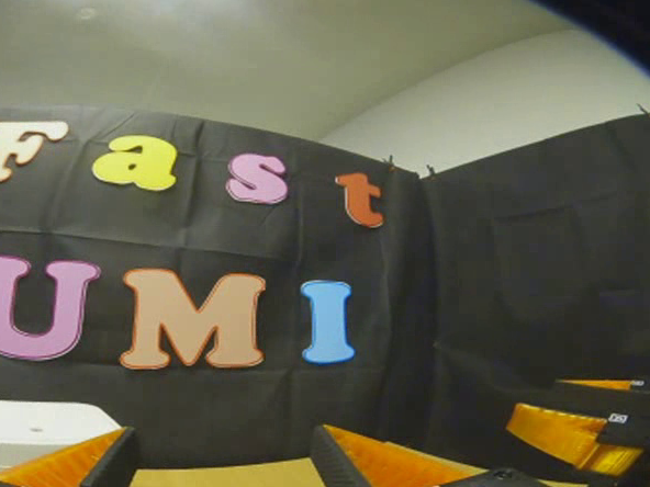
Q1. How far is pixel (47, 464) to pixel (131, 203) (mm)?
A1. 781 mm.

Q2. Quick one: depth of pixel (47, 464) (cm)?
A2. 6.2 cm.

